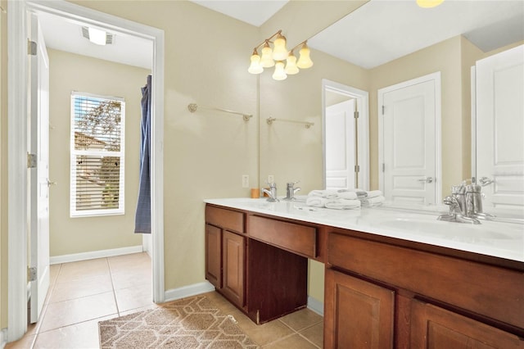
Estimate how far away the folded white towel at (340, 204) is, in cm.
153.9
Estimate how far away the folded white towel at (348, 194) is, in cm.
156.2
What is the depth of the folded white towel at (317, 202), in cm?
171.0
